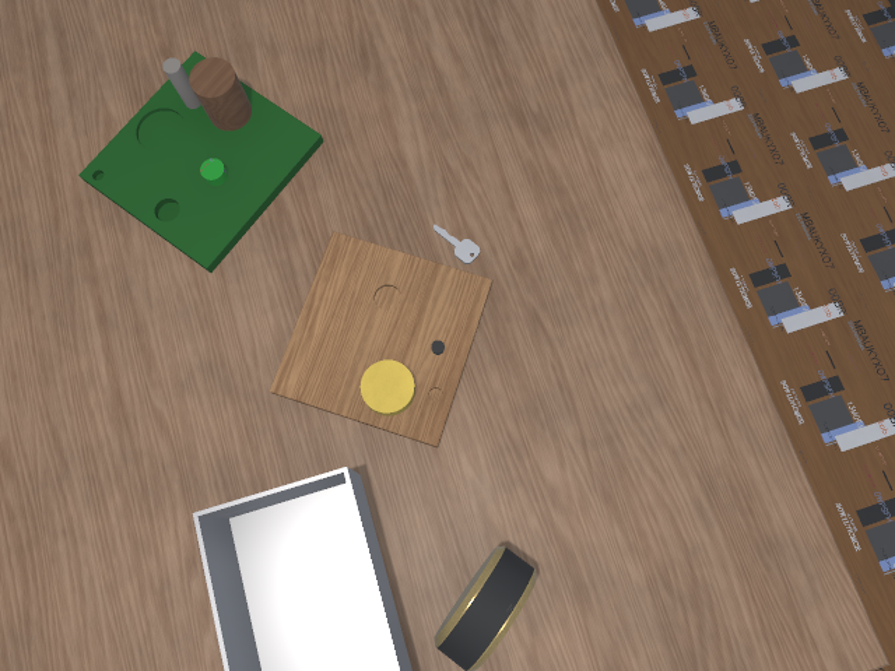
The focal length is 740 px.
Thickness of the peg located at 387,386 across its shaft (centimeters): 4
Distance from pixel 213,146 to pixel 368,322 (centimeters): 22
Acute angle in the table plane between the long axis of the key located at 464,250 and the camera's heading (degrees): 46
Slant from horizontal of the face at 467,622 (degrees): 18
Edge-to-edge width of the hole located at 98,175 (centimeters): 1
